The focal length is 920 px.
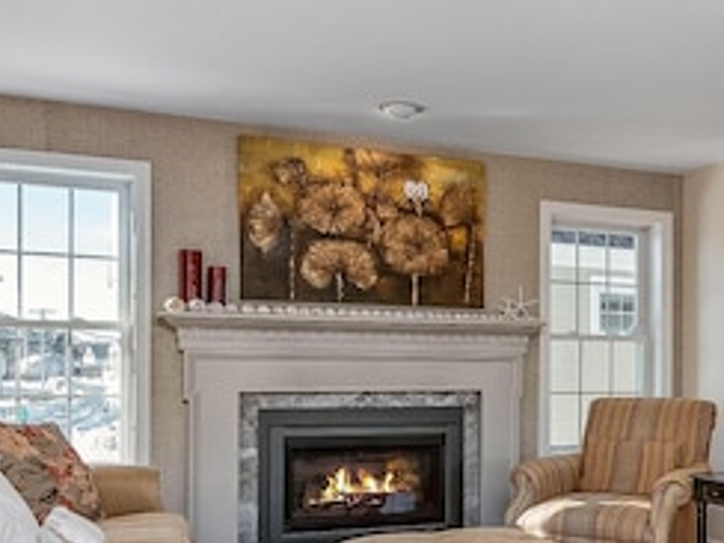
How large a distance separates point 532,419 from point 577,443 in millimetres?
378

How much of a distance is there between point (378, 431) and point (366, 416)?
0.11 meters

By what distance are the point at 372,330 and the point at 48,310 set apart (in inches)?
59.4

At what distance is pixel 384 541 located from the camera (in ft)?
10.9

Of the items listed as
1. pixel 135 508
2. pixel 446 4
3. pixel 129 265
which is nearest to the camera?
pixel 446 4

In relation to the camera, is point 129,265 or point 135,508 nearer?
point 135,508

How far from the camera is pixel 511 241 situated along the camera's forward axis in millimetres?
5239

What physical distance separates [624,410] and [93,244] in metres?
2.77

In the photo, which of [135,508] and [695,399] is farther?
[695,399]

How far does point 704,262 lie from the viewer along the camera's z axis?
17.7 ft

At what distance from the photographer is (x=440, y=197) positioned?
5.09 meters

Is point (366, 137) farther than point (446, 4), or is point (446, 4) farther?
point (366, 137)

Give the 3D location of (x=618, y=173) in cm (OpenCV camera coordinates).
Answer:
(157, -59, 552)

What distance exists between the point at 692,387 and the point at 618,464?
1104mm

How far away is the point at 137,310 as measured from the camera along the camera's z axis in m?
4.60

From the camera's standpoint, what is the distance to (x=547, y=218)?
5.31m

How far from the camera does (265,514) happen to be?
15.2 feet

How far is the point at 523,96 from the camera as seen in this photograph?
4155mm

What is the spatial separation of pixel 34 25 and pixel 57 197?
3.91 feet

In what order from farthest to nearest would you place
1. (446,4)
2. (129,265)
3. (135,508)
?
1. (129,265)
2. (135,508)
3. (446,4)

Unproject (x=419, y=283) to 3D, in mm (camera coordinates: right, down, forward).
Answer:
(333, 75, 4998)

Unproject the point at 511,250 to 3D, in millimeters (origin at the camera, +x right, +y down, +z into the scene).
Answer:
(872, -109, 5234)

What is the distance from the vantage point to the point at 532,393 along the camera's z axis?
5219mm
